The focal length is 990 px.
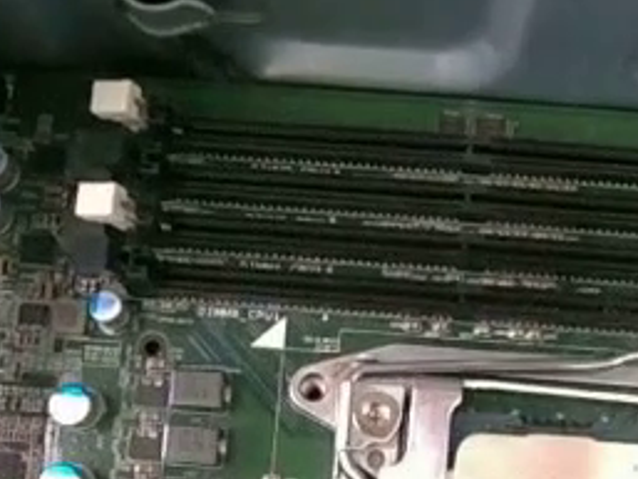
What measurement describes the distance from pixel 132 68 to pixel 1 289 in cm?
5.2

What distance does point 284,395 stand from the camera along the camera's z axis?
189 mm

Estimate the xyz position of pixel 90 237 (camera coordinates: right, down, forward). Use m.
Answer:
(-0.041, 0.000, 0.182)

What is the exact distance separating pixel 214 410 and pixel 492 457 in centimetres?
5.3

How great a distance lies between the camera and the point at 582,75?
19.8 centimetres

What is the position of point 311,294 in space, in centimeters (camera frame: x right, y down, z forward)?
(-0.1, 1.1, 19.2)

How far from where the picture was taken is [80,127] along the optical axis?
208 millimetres

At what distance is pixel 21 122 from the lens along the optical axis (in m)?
0.209

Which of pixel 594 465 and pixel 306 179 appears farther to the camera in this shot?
pixel 306 179

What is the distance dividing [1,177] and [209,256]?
1.70 inches

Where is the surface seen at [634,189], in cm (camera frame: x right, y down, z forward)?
(6.3, -1.0, 19.8)

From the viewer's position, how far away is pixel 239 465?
185mm

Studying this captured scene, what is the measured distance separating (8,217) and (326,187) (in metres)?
0.063

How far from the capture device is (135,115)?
7.48 inches

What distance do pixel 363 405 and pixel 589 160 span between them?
0.067 meters

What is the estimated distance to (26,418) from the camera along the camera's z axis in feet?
0.622

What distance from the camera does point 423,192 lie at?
197 mm

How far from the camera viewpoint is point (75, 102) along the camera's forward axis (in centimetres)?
21.0

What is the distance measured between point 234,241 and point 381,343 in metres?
0.035

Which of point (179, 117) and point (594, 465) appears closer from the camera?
point (594, 465)
